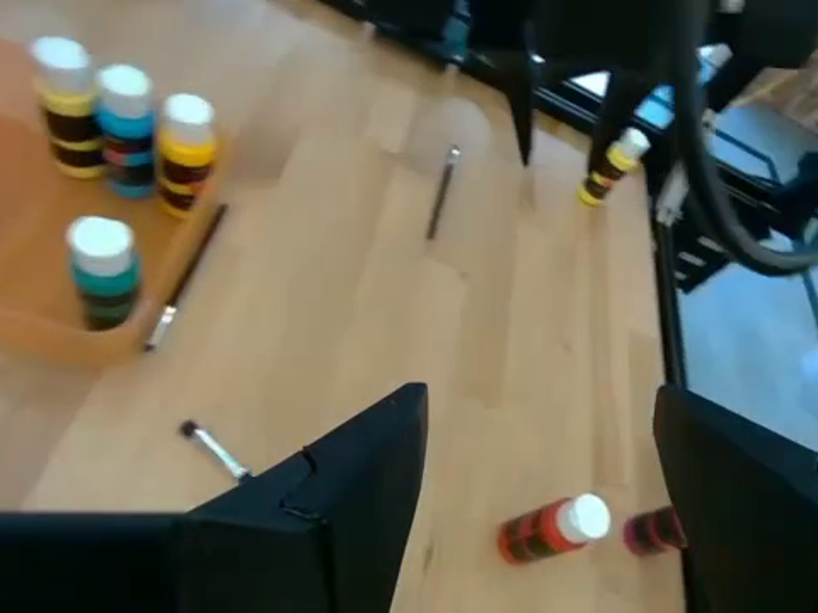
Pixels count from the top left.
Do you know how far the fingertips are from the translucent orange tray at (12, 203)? approx. 0.440 m
